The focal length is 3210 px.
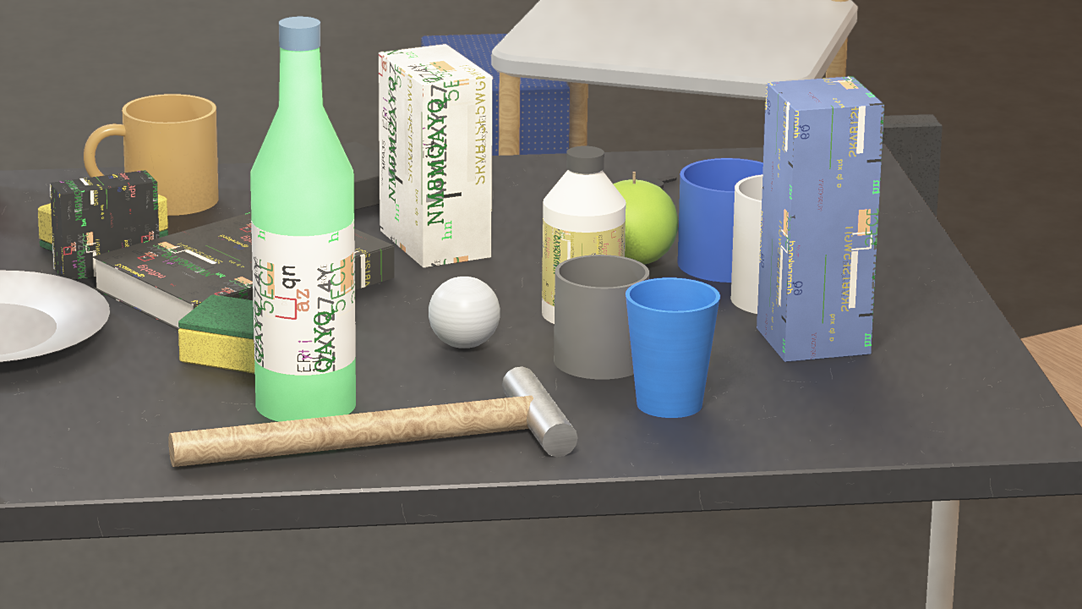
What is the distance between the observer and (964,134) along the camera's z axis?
545.4 cm

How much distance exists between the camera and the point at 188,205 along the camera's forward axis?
111.04 inches

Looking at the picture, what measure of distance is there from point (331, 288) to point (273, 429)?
0.12 m

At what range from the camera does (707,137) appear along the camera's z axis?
213.46 inches

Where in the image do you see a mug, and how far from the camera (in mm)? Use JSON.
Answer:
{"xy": [594, 315], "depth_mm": 2471}

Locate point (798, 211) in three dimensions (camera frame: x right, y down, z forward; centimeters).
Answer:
(19.9, -7.1, 248.1)

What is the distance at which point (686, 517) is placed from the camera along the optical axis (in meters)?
4.04

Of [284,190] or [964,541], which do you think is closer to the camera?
[284,190]

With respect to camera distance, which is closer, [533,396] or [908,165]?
[533,396]

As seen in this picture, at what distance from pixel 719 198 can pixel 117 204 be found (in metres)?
0.50

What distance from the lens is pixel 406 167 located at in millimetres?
2709

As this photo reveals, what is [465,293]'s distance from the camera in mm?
2515

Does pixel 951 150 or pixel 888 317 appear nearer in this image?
pixel 888 317

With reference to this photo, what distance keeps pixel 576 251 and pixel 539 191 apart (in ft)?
1.09

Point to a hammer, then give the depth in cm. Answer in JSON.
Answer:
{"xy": [387, 427], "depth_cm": 235.6}

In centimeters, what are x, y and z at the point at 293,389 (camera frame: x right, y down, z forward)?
(-18.4, 6.3, 239.4)

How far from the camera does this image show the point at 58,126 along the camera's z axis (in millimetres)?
5435

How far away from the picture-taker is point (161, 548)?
394.3cm

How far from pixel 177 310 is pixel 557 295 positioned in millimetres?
314
